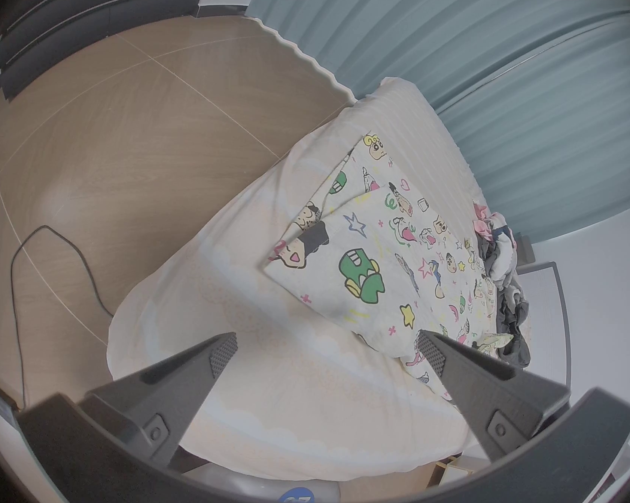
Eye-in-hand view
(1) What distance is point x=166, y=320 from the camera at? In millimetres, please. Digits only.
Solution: 110
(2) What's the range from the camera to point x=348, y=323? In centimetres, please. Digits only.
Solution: 14.6
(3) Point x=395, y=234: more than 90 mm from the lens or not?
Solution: yep
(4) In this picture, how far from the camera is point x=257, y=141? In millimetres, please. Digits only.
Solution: 663
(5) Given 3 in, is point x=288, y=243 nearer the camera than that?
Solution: nope
